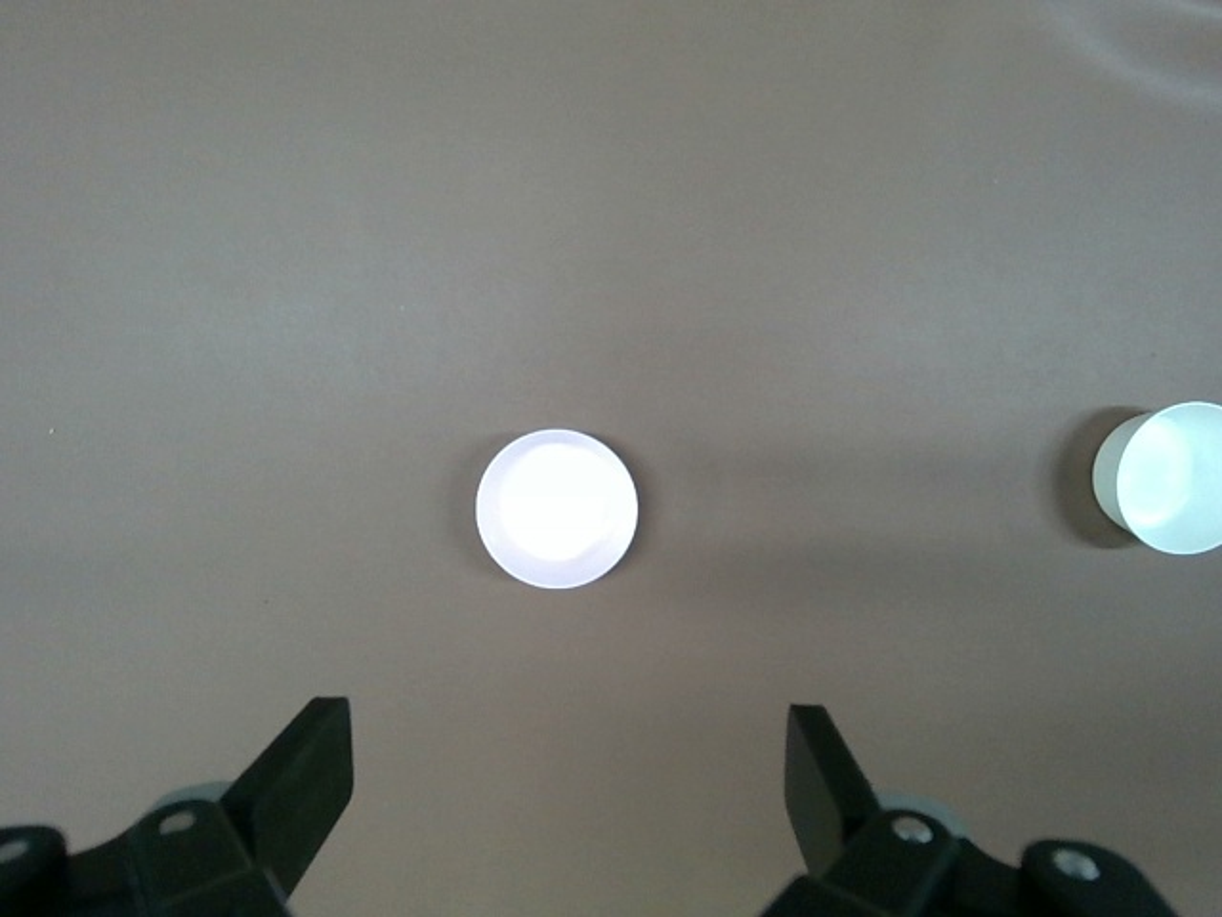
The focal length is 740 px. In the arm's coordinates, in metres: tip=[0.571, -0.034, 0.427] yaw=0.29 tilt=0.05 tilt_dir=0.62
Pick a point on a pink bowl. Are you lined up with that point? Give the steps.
Pink bowl: at (556, 509)
Where the gripper would land: (579, 508)
Error right in the picture ≈ -0.019 m
Error up in the picture ≈ 0.000 m
Picture right, in the arm's axes = (cos(yaw), sin(yaw)) = (cos(0.29), sin(0.29)) = (0.958, 0.286)
Picture up, in the arm's axes = (-sin(yaw), cos(yaw)) = (-0.286, 0.958)
Move = error right * picture right + error up * picture up = -0.019 * (0.958, 0.286) + 0.000 * (-0.286, 0.958) = (-0.018, -0.005) m
Target = tip + move = (0.571, -0.034) + (-0.018, -0.005) = (0.553, -0.039) m
Distance to move = sqrt((-0.018)^2 + (-0.005)^2) = 0.019 m
Lined up (within 0.02 m)? 0.019 < 0.02, so yes
